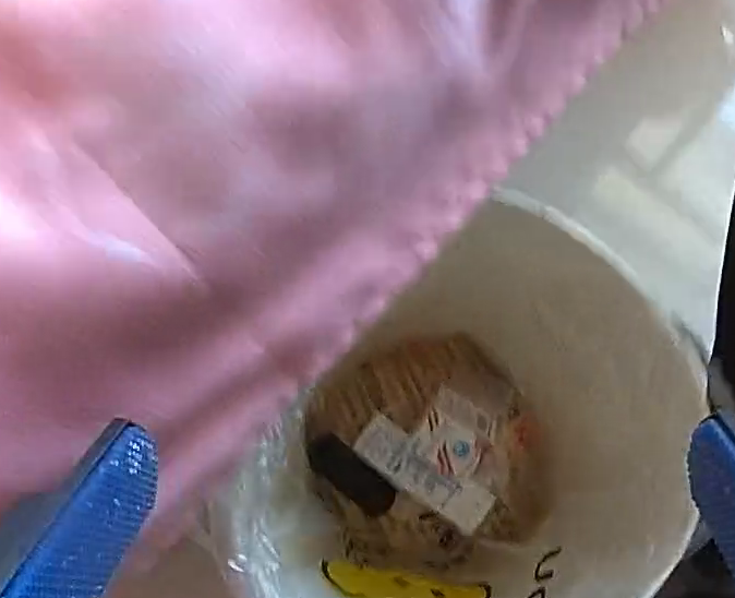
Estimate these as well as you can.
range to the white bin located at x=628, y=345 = 339 millimeters
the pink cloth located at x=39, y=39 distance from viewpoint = 93 millimeters
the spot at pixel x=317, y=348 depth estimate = 188 millimeters
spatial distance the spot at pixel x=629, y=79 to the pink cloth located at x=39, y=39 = 782 millimeters
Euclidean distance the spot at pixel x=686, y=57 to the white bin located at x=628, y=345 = 598 millimeters
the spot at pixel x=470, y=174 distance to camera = 213 millimeters
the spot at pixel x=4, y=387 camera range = 101 millimeters
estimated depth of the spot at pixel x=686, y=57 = 752 millimeters
